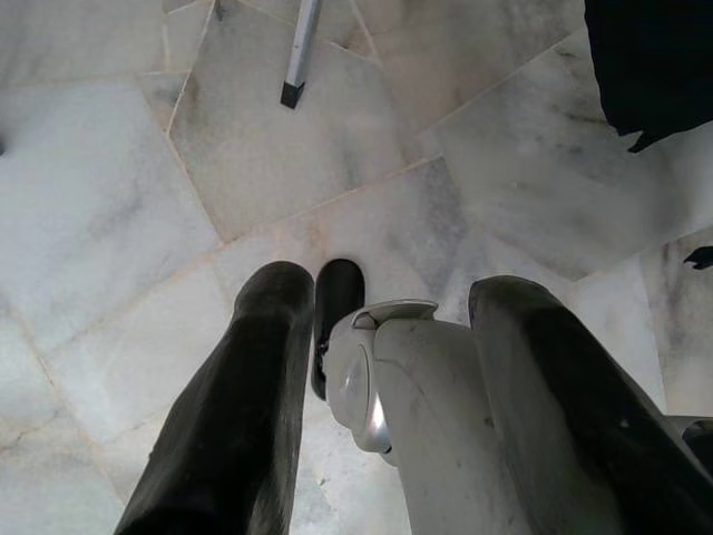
Given pixel (350, 337) and pixel (32, 441), return the one closer to the camera.

Pixel (350, 337).

How far is pixel (113, 275) from where the picture was taken? Roughly is fine.

0.61 m.

distance camera pixel (287, 38)
Roughly is fine.

0.62 m.

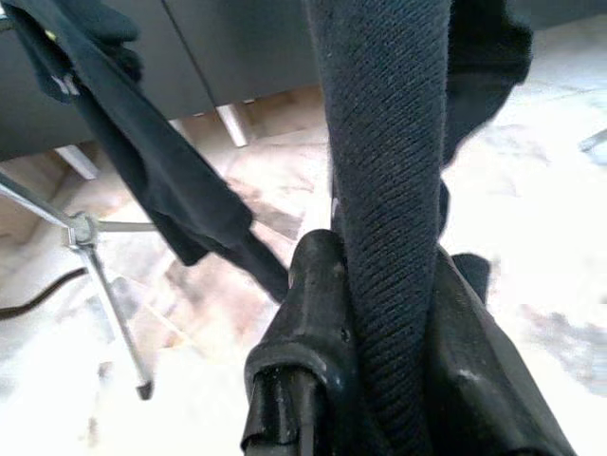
Given pixel (411, 222) and pixel (600, 80), return the one closer to the camera.

Pixel (411, 222).

How far is pixel (165, 416) from where the picture was taken? Roughly is fine.

0.79 m.

distance camera pixel (156, 289)
Roughly is fine.

1.01 m.

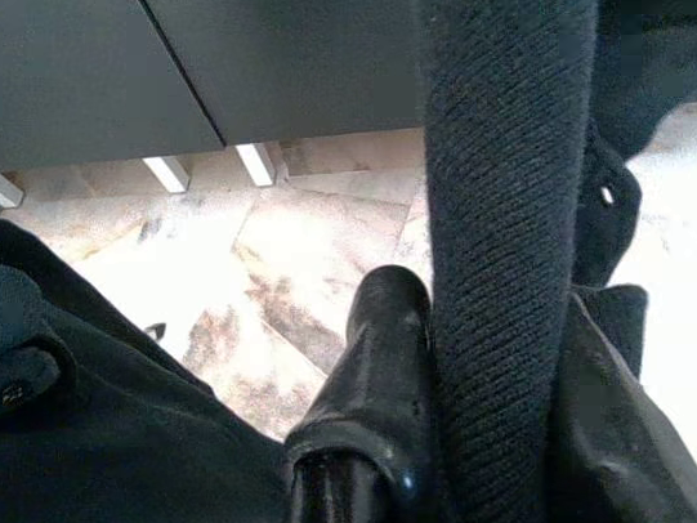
Given pixel (132, 210) and pixel (548, 245), return the one closer to the camera.

Pixel (548, 245).

How far is pixel (259, 402) from where the picture was taken? Roughly is fine.

0.87 m.

distance camera pixel (229, 104)
Roughly is fine.

0.79 m.

